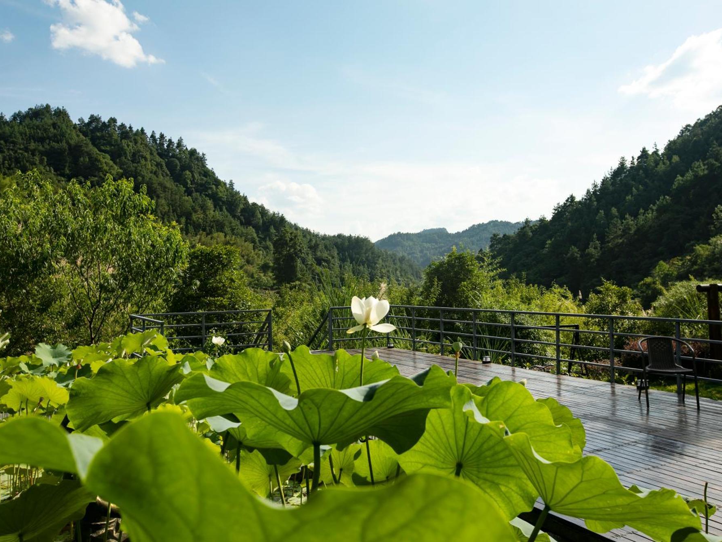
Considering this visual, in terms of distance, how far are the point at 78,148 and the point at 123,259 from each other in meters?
17.2

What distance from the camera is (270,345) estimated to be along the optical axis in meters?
7.40

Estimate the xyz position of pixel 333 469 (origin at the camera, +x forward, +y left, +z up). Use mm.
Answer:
(740, 40, -295)

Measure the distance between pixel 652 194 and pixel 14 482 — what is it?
1239 inches

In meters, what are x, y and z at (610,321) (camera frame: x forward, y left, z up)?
(5.59, -2.85, -0.58)

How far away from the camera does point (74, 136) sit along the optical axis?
27.5m

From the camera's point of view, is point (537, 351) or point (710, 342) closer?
point (710, 342)

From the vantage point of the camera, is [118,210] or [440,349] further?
[118,210]

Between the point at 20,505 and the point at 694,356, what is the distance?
5331 mm

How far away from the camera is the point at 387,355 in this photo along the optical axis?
8.00m

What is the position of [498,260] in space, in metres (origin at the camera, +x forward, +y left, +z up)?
(14.05, -3.93, 0.31)

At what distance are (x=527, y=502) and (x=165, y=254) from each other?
1392cm

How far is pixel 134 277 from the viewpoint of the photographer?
43.0ft

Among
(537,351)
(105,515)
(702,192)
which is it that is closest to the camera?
(105,515)

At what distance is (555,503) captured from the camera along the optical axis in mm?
454

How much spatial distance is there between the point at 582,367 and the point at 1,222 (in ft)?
43.6

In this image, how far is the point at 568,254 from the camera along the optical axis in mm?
26287

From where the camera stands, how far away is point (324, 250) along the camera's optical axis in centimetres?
3857

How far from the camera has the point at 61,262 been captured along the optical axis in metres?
12.9

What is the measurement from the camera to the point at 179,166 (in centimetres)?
3479

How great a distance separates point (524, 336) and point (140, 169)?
26.6 meters

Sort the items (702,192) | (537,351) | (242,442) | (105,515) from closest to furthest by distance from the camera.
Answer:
(242,442), (105,515), (537,351), (702,192)
